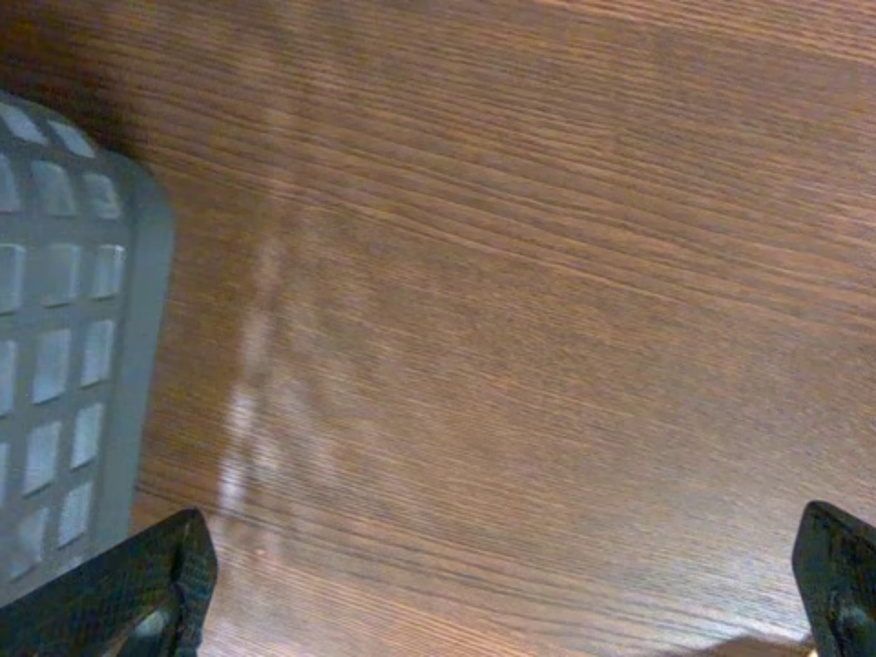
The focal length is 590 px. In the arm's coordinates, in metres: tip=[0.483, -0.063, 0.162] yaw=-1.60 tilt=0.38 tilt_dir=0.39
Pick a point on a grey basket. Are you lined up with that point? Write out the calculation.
Grey basket: pixel (46, 216)
Spot straight below the gripper: (566, 367)
Error right in the image: about -0.172 m
Error up in the image: about 0.059 m
Image right, in the arm's axes = (cos(yaw), sin(yaw)) = (cos(-1.60), sin(-1.60)) = (-0.029, -1.000)
Image up, in the arm's axes = (-sin(yaw), cos(yaw)) = (1.000, -0.029)
Move = error right * image right + error up * image up = -0.172 * (-0.029, -1.000) + 0.059 * (1.000, -0.029) = (0.064, 0.170) m
Goal = tip + move = (0.483, -0.063) + (0.064, 0.170) = (0.547, 0.107) m
Length of the move = sqrt(0.064^2 + 0.170^2) = 0.182 m
Lined up (within 0.02 m)? 0.182 >= 0.02, so no
